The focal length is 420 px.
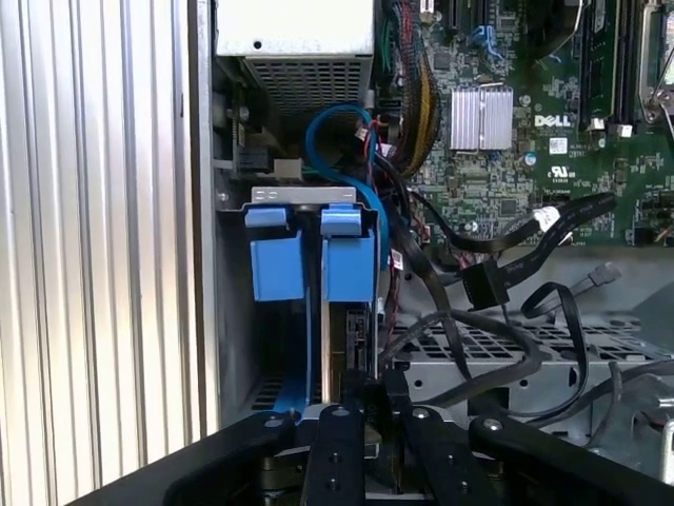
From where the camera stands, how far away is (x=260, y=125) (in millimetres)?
204

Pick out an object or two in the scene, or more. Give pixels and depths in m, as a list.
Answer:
- flat silver-grey disk (357,335): 0.184 m

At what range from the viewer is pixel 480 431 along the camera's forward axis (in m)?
0.10

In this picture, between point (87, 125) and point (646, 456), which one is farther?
point (87, 125)

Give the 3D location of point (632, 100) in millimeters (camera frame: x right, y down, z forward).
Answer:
(208, -111, 290)

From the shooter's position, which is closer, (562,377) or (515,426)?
(515,426)

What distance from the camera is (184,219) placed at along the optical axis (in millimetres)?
332

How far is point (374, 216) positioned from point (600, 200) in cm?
21.3

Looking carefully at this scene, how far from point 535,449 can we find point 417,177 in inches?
9.42

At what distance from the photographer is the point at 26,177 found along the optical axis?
33.1 centimetres

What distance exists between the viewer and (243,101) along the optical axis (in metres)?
0.19

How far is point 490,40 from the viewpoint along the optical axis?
0.927 feet

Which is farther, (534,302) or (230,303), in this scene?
(534,302)

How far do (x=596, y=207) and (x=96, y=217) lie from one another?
0.38 meters

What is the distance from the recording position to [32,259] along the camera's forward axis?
0.34 metres

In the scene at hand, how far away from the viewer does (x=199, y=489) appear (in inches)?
3.40

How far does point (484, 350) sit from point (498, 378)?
0.080 ft

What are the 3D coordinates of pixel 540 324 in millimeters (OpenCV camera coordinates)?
(158, 51, 322)
